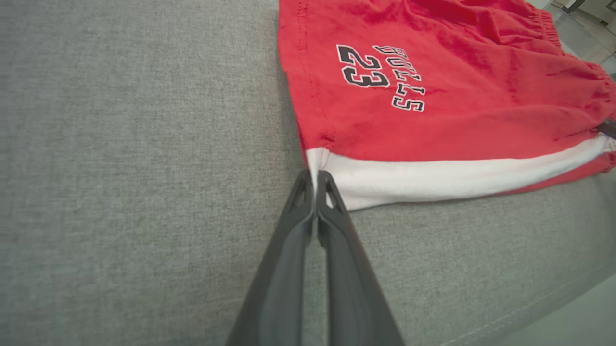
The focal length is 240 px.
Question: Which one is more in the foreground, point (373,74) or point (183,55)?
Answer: Point (183,55)

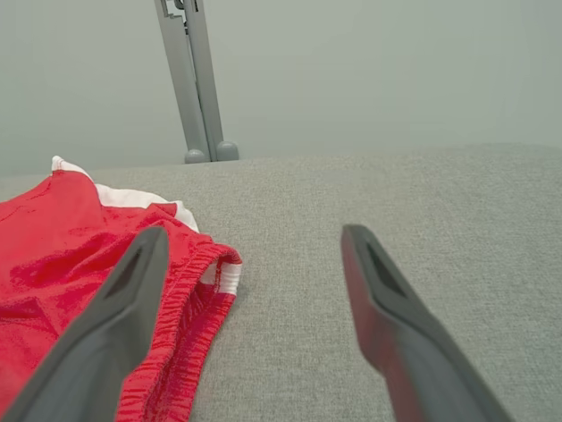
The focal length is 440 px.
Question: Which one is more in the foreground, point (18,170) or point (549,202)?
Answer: Point (549,202)

